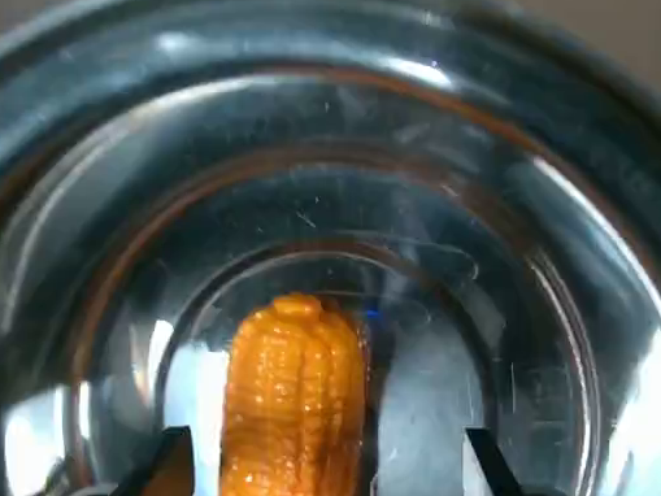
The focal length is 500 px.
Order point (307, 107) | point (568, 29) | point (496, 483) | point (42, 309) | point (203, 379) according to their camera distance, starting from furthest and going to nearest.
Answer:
point (568, 29) > point (203, 379) > point (42, 309) > point (307, 107) > point (496, 483)

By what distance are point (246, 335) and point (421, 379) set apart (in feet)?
0.24

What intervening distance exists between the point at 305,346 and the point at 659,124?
109 millimetres

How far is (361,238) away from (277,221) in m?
0.03

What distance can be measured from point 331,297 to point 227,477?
7.4 cm

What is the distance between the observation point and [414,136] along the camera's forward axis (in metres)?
0.16

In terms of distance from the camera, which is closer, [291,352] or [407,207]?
[291,352]

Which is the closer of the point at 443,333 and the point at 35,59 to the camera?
the point at 35,59

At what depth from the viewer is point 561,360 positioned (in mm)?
183

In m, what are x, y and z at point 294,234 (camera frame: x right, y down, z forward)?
(-0.014, -0.005, 0.199)

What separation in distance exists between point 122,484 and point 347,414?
70 mm

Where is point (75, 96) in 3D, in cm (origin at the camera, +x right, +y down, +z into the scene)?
(-6.2, -3.7, 12.6)

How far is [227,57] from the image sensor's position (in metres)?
0.12

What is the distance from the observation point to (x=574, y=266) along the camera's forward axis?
167 millimetres

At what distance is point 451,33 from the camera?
4.28 inches

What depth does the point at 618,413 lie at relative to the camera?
6.71 inches

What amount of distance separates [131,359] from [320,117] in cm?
12.3

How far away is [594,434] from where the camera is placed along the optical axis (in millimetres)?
179

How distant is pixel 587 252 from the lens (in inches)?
6.26

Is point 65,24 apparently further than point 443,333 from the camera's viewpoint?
No

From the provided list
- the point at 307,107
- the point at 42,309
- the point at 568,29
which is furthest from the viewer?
the point at 568,29

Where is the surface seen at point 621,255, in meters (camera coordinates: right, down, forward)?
(0.088, 0.002, 0.146)

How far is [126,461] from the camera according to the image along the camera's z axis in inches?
7.85
